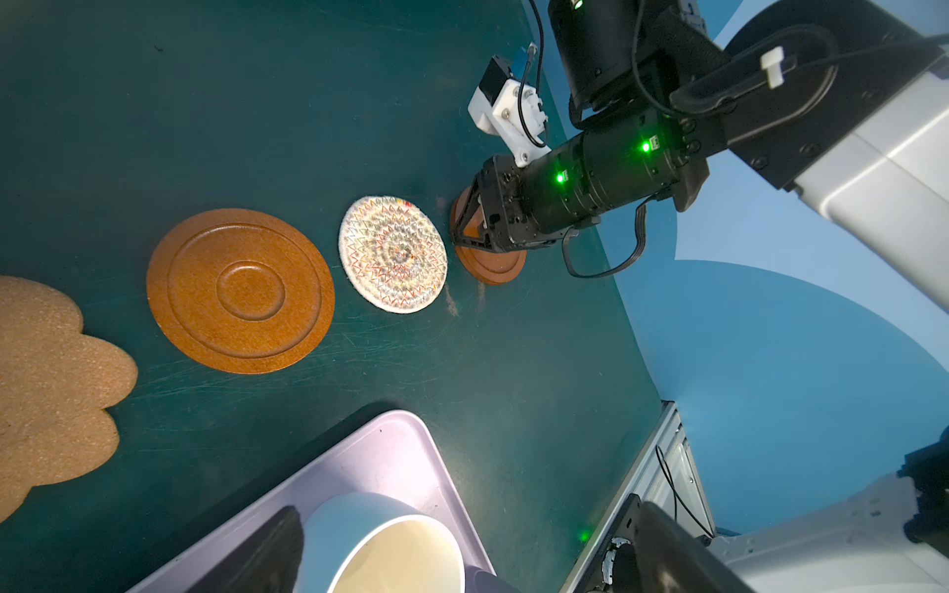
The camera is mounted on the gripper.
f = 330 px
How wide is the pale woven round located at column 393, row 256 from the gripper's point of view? 101 mm.
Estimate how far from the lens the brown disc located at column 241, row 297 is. 229 mm.
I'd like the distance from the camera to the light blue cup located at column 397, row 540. 237 mm.
